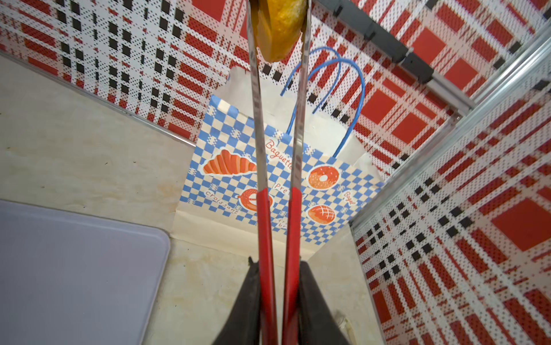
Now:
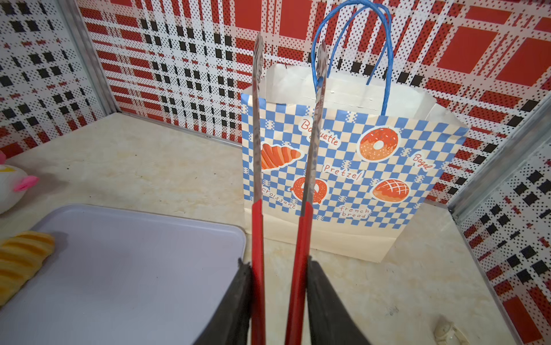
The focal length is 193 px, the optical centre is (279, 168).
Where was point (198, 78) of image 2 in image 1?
[128, 40]
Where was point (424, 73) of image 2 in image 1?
[350, 114]
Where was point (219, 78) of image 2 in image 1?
[159, 51]
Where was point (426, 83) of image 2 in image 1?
[350, 123]
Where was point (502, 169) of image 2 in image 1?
[384, 198]
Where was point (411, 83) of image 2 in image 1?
[341, 119]
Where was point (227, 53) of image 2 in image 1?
[175, 28]
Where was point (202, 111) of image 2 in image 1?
[125, 81]
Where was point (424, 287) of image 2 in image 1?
[328, 287]
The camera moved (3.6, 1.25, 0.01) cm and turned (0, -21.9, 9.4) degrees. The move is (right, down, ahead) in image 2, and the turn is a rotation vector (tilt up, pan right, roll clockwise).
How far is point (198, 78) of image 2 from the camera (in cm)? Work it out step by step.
Match in image 1: (128, 40)
Lens distortion: small, but non-square pixels can throw off triangulation
Depth ≈ 59.3 cm
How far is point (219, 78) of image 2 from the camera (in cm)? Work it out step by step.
Match in image 1: (159, 51)
Lens distortion: small, but non-square pixels can throw off triangulation
Depth ≈ 57.5 cm
